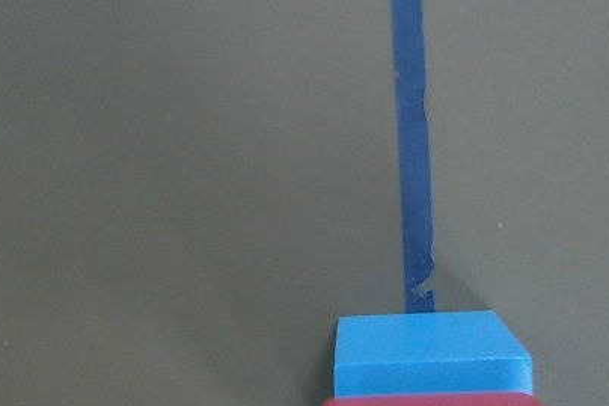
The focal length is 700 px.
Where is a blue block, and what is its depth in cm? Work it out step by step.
Location: (475, 369)
Endpoints: (334, 355), (526, 352)
Size in the image = sqrt((526 - 334)**2 + (355 - 352)**2) = 192 px
Physical size ~ 4.9 cm
Depth = focal length * physical size / size in the image = 700 * 4.9 / 192 = 17.9 cm
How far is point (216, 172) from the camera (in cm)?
21.9
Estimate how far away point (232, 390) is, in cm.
22.2
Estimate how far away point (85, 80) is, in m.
0.216
